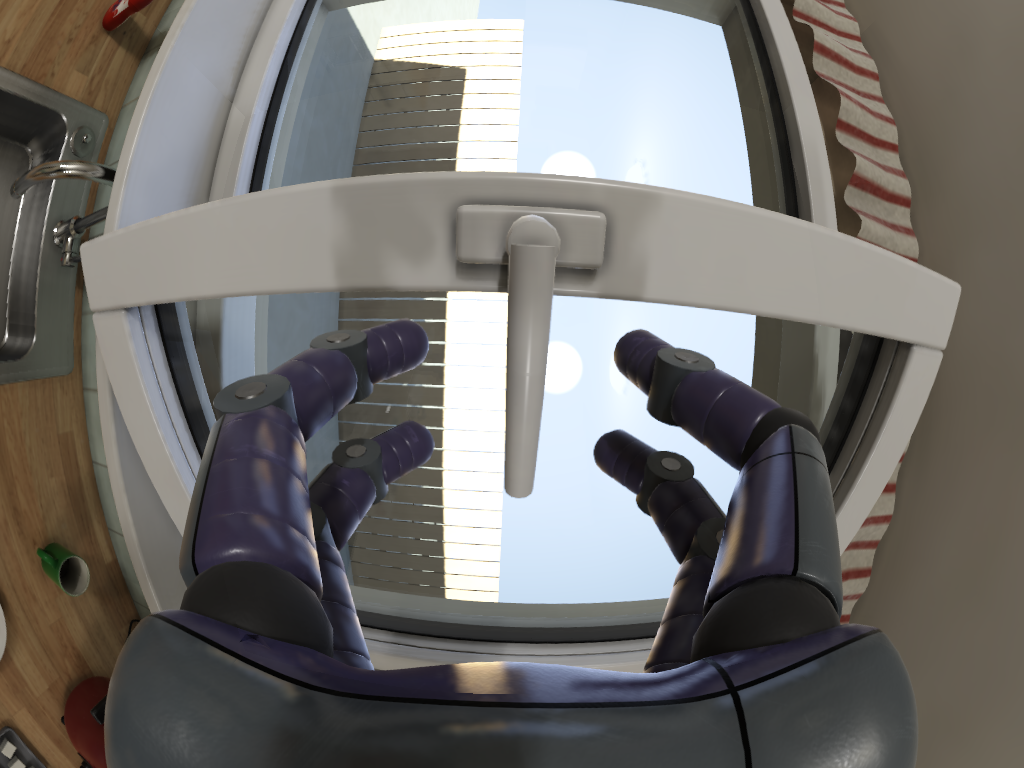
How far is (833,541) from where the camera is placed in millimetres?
45

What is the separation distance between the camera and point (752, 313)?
0.194 metres

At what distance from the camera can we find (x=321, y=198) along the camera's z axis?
0.171 m

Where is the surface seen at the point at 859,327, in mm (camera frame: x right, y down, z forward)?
(234, -38, 192)

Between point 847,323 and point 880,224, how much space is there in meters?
0.397

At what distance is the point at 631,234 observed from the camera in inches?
7.02

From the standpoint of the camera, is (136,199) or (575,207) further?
(136,199)

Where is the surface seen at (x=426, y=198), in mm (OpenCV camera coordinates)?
(-41, -89, 173)

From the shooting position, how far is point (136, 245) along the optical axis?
0.573ft

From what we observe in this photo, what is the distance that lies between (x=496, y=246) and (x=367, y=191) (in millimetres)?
72

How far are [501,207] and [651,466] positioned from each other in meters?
0.127

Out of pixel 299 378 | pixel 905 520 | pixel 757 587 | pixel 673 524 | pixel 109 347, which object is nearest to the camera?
pixel 757 587

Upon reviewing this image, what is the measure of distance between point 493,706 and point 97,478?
3.201ft

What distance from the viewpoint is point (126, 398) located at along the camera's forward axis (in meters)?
0.231

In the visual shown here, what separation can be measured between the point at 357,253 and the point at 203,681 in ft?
0.644

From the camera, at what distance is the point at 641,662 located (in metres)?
0.386

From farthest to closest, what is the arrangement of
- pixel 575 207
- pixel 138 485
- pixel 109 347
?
pixel 138 485 > pixel 109 347 > pixel 575 207

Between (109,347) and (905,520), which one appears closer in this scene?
(109,347)

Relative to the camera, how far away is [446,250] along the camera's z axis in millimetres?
185

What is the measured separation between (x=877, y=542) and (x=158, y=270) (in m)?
0.929

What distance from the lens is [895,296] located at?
0.179m

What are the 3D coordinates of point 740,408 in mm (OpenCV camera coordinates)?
(58, 6, 89)

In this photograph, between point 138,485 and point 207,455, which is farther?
point 138,485
